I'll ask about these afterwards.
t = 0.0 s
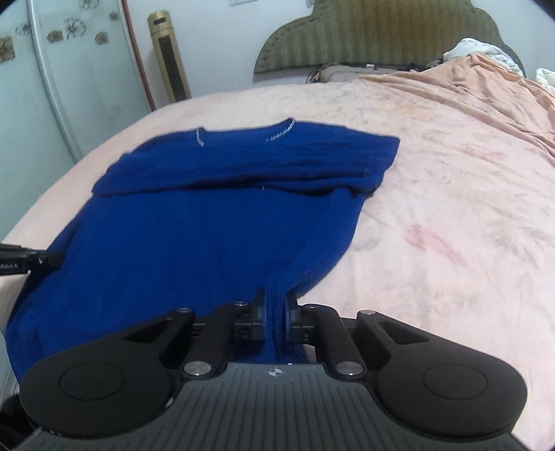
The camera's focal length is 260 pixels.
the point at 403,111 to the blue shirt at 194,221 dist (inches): 17.4
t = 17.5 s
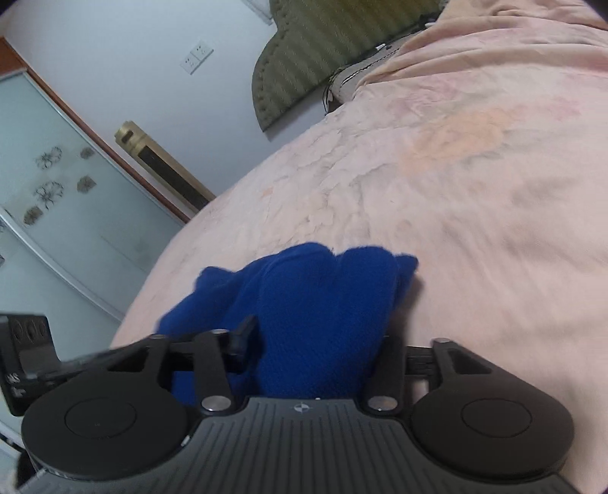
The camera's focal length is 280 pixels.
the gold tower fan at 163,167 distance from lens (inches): 46.9
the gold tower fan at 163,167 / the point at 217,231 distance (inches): 36.6
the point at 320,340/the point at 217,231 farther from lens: point at 217,231
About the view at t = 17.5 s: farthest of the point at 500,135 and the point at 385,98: point at 385,98
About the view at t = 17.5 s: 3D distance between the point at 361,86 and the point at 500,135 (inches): 16.8
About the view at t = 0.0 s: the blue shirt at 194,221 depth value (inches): 9.8
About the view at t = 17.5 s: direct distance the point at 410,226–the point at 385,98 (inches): 11.3
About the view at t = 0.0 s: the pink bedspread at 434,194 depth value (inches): 9.1
